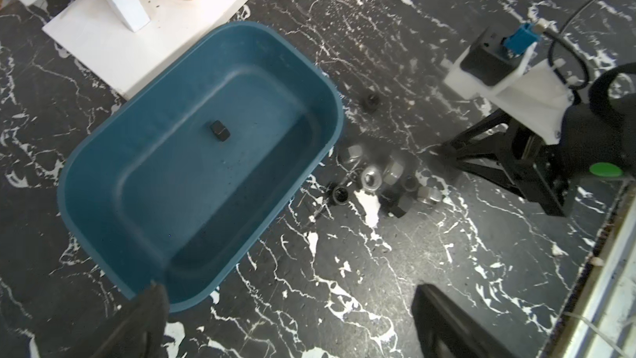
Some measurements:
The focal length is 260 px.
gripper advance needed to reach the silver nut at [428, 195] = 16.7 centimeters
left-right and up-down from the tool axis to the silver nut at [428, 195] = 14.6 centimeters right / 8.1 centimeters down
